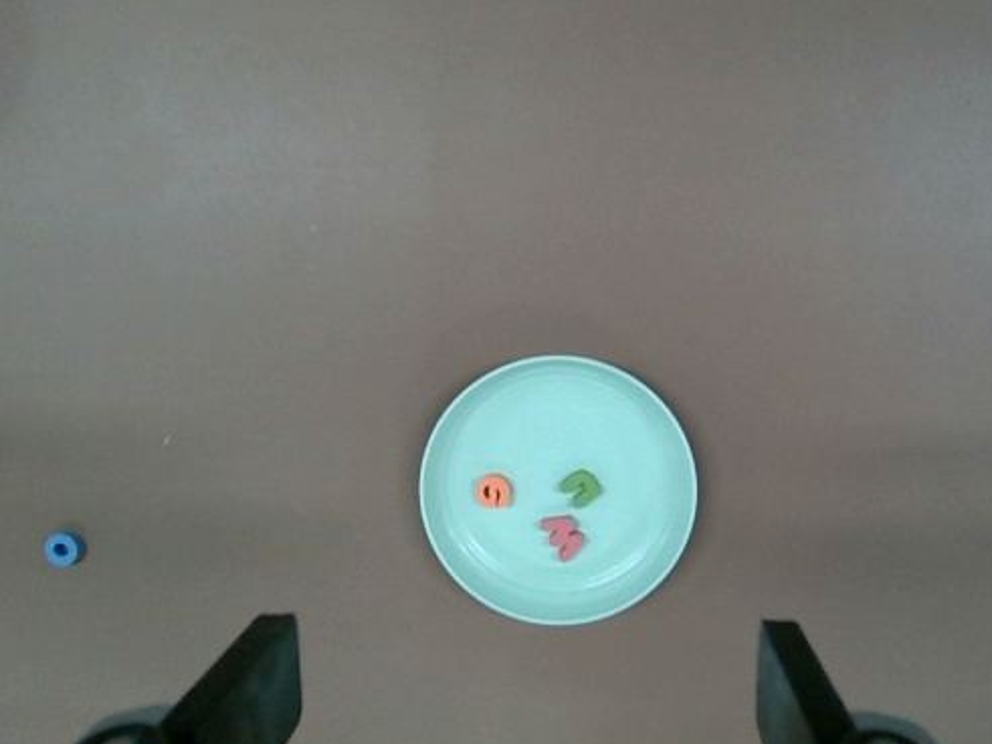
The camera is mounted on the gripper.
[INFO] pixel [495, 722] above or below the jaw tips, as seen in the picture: Below.
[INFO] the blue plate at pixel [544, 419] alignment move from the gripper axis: Left 1.6 cm; down 3.6 cm.
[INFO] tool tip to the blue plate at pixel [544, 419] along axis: 40.7 cm.
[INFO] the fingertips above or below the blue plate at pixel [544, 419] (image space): Below.
